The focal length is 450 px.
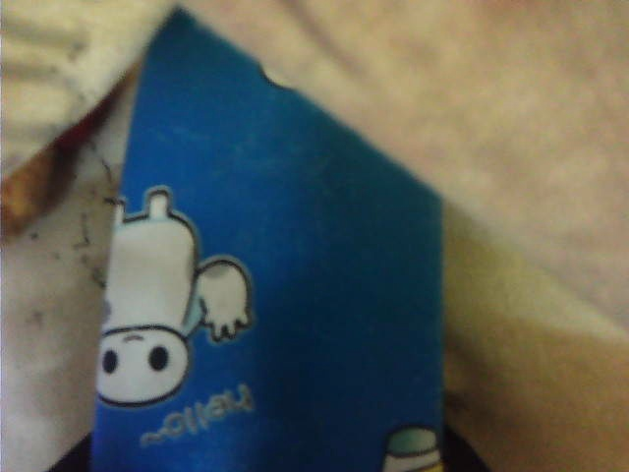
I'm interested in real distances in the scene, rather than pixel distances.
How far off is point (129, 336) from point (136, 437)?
0.016 metres

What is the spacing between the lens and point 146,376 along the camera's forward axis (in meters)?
0.076

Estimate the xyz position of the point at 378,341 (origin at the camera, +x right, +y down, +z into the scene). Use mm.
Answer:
(10, 19, 77)

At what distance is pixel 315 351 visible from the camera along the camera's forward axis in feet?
0.253

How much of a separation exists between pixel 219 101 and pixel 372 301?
0.046 metres

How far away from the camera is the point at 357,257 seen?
0.079 meters

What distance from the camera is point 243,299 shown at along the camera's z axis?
0.078 m

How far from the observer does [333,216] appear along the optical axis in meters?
0.080

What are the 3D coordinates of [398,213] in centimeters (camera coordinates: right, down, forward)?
(1.4, -0.4, 8.0)

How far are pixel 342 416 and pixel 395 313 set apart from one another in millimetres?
20

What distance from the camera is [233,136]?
0.267ft

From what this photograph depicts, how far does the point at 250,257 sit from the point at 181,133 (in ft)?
0.085

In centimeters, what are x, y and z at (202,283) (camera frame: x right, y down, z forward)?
(-2.0, 0.9, 7.8)

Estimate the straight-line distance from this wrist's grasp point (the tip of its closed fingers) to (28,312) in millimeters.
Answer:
79

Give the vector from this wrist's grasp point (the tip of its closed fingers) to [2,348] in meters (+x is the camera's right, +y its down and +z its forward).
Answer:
(-0.080, -0.005, 0.029)

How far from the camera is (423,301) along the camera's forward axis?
0.258ft

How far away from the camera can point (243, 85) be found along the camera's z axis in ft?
0.270

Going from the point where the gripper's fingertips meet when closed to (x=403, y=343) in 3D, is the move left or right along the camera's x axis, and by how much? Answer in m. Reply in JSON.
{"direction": "right", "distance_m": 0.023}

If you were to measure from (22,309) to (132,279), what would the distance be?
0.229 ft

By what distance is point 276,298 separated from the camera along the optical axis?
7.8cm

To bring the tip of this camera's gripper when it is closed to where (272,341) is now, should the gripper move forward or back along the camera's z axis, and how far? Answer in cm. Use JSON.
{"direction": "back", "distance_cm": 1.9}
